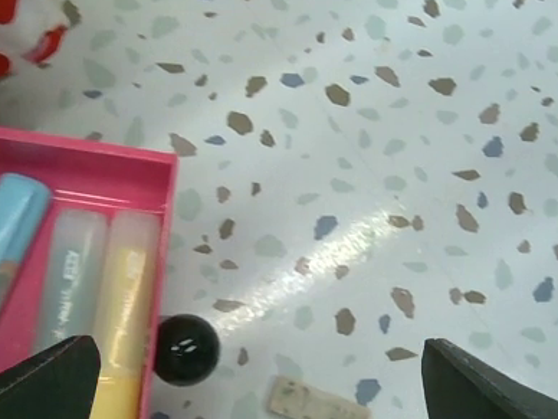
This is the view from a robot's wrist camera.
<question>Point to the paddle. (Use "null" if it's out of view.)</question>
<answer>null</answer>
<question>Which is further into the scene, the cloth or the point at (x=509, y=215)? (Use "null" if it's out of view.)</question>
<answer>null</answer>
<question>Please tell me the depth of the point at (x=246, y=159) as seen from the camera. No need to be exact.</question>
<answer>363 millimeters</answer>
